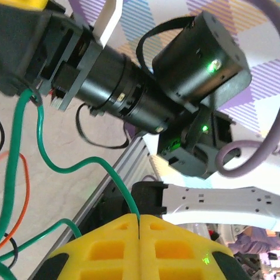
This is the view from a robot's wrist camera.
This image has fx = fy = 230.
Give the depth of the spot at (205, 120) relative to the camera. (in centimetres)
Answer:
roughly 21.1 cm
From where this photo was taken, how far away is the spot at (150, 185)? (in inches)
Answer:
roughly 16.9 in
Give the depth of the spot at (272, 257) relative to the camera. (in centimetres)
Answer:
roughly 280.0 cm
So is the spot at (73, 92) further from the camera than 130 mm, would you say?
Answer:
yes
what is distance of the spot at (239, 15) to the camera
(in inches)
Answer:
roughly 20.7 in
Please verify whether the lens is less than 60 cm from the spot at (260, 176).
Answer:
yes
